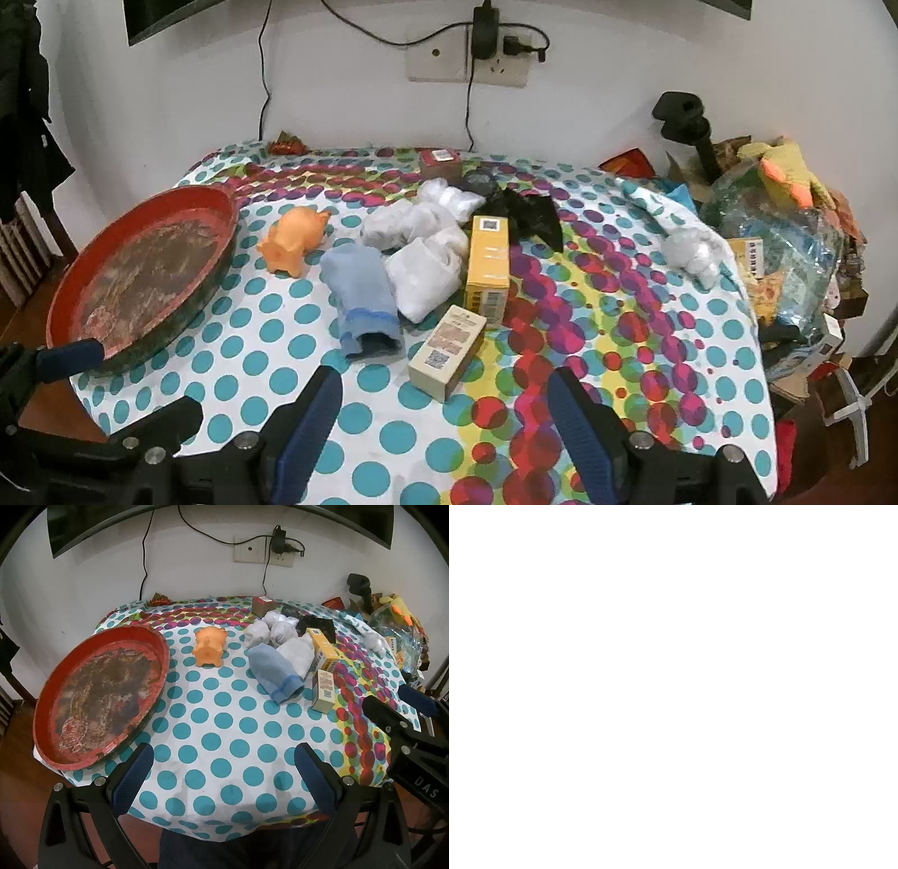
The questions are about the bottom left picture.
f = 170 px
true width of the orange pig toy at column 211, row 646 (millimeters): 43
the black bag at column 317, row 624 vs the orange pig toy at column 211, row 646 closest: orange pig toy
